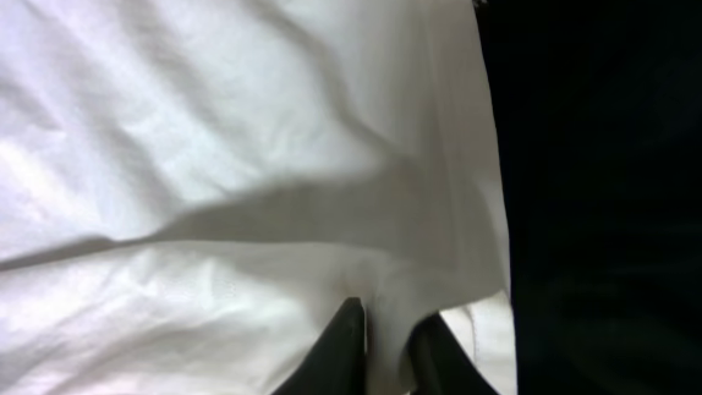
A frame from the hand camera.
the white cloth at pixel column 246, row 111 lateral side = Left
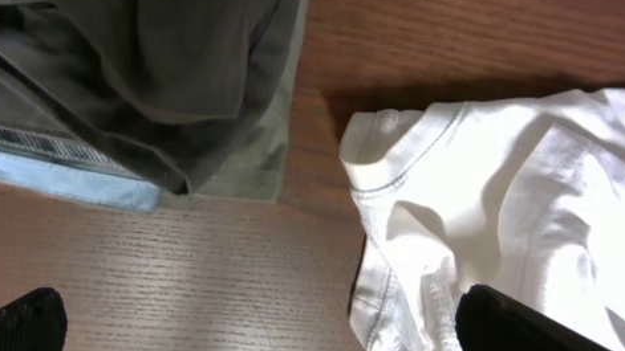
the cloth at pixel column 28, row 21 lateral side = Left
